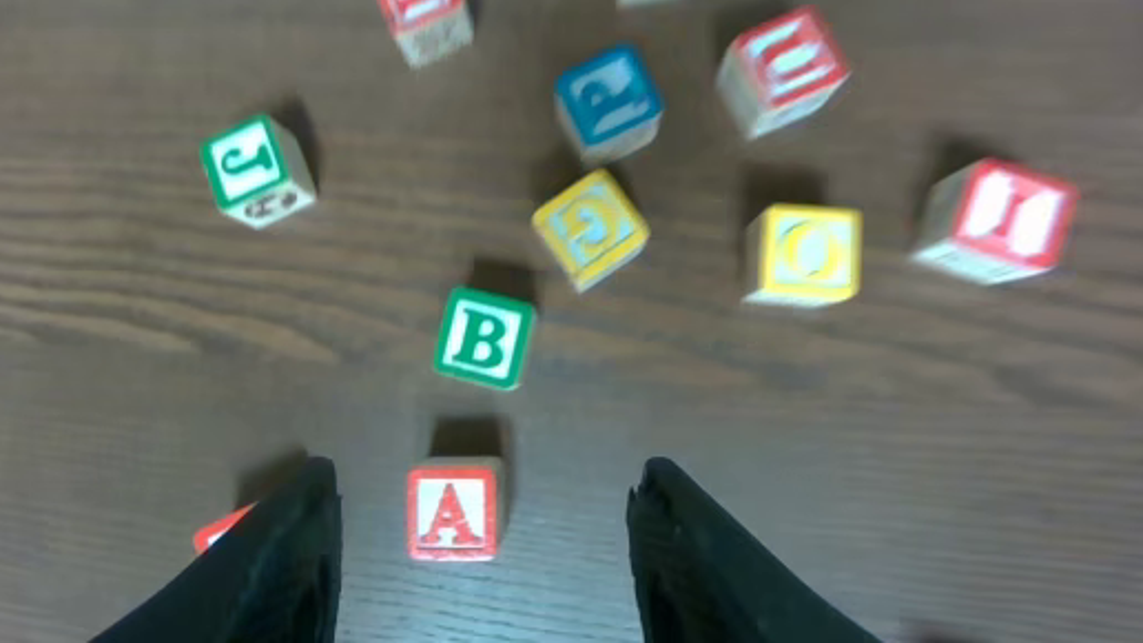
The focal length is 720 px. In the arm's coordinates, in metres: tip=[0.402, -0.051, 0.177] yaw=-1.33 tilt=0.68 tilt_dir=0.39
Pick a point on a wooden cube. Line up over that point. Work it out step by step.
Wooden cube: pixel (997, 213)
Where the gripper would land: (531, 436)
Gap right in the picture ≈ 0.154 m
Gap up in the picture ≈ 0.074 m
Picture right, in the arm's axes = (cos(yaw), sin(yaw)) = (cos(-1.33), sin(-1.33)) = (0.238, -0.971)
Picture up, in the arm's axes = (-sin(yaw), cos(yaw)) = (0.971, 0.238)
Move = gap right × picture right + gap up × picture up = 0.154 × (0.238, -0.971) + 0.074 × (0.971, 0.238) = (0.109, -0.132) m
New position = tip + move = (0.402, -0.051) + (0.109, -0.132) = (0.511, -0.183) m
Length of the move = √(0.109² + (-0.132)²) = 0.171 m
Lined up already (within 0.02 m)? 0.171 ≥ 0.02, so no
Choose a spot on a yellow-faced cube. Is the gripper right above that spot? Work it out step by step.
Yellow-faced cube: pixel (590, 225)
Where the gripper would land: (531, 436)
Gap right in the picture ≈ 0.022 m
Gap up in the picture ≈ 0.074 m
Picture right, in the arm's axes = (cos(yaw), sin(yaw)) = (cos(-1.33), sin(-1.33)) = (0.238, -0.971)
Picture up, in the arm's axes = (-sin(yaw), cos(yaw)) = (0.971, 0.238)
Move = gap right × picture right + gap up × picture up = 0.022 × (0.238, -0.971) + 0.074 × (0.971, 0.238) = (0.077, -0.004) m
New position = tip + move = (0.402, -0.051) + (0.077, -0.004) = (0.479, -0.055) m
Length of the move = √(0.077² + (-0.004)²) = 0.077 m
Lined up (within 0.02 m)? 0.077 ≥ 0.02, so no
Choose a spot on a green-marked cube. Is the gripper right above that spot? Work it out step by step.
Green-marked cube: pixel (486, 331)
Where the gripper would land: (531, 436)
Gap right in the picture ≈ -0.014 m
Gap up in the picture ≈ 0.036 m
Picture right, in the arm's axes = (cos(yaw), sin(yaw)) = (cos(-1.33), sin(-1.33)) = (0.238, -0.971)
Picture up, in the arm's axes = (-sin(yaw), cos(yaw)) = (0.971, 0.238)
Move = gap right × picture right + gap up × picture up = -0.014 × (0.238, -0.971) + 0.036 × (0.971, 0.238) = (0.032, 0.022) m
New position = tip + move = (0.402, -0.051) + (0.032, 0.022) = (0.434, -0.029) m
Length of the move = √(0.032² + 0.022²) = 0.039 m
Lined up (within 0.02 m)? 0.039 ≥ 0.02, so no
